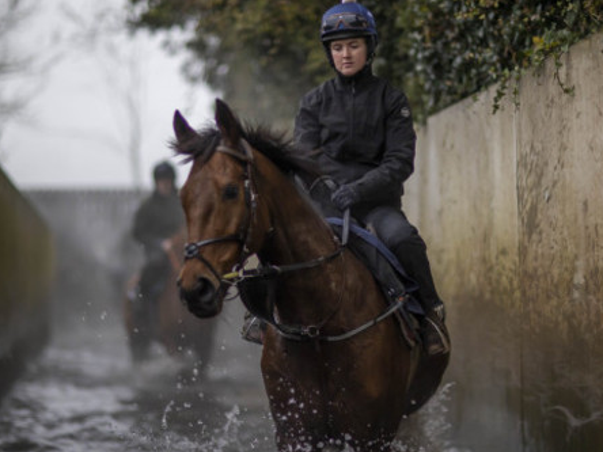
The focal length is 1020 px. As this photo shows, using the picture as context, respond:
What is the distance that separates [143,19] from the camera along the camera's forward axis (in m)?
16.6

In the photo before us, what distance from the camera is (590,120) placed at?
603cm

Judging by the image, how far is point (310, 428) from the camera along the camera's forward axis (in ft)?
17.6

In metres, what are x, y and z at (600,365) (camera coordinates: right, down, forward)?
(1.74, 0.81, 5.89)

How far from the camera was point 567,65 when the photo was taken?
20.9 feet

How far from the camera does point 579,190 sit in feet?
20.3

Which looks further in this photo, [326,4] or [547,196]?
[326,4]

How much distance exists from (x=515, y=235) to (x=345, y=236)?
221 centimetres

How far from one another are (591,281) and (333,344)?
173 cm

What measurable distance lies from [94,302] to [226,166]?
2810cm

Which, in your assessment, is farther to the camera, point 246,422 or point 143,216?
point 143,216

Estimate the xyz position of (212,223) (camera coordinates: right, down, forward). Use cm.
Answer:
(-39, -1, 456)

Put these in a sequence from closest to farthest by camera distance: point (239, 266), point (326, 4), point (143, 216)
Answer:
point (239, 266) < point (326, 4) < point (143, 216)

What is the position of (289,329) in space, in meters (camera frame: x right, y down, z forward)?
(-0.06, 0.52, 5.20)

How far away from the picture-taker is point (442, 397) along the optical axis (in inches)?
353

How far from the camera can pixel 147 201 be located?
48.8 feet

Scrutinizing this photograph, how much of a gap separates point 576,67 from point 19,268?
11.2 metres

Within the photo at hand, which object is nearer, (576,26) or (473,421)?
(576,26)

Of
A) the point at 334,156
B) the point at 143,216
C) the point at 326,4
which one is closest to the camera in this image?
the point at 334,156

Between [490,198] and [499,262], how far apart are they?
52cm

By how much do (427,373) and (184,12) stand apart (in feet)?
37.5

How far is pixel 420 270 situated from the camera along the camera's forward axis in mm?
5906

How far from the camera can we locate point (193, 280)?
4.36m
